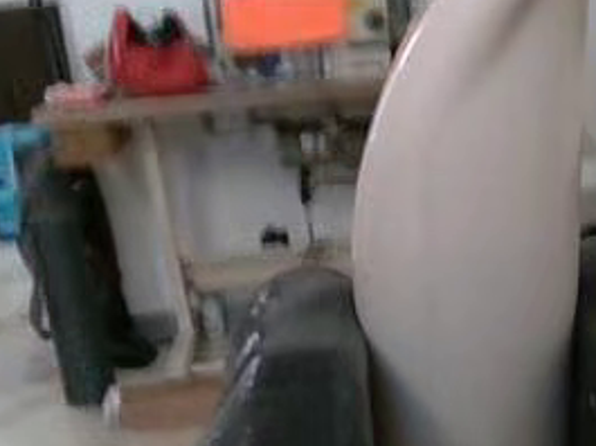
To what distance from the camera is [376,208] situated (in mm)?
80

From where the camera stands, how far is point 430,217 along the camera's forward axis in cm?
7.6

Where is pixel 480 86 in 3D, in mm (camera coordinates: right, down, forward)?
(14, -11, 72)

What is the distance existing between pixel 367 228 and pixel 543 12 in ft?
0.08

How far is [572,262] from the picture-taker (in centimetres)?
8.1

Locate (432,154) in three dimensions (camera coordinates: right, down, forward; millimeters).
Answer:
(11, -6, 75)

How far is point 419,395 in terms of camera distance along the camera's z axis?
0.08m

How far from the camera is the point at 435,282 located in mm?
77

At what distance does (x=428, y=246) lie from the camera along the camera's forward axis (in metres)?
0.08

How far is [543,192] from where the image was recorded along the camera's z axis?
0.08 meters

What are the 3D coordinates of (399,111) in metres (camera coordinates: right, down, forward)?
(0.008, -0.009, 0.076)

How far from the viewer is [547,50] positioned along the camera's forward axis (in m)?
0.07

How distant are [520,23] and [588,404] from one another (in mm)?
32

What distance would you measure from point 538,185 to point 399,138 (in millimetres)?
12

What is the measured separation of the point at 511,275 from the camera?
3.01 inches
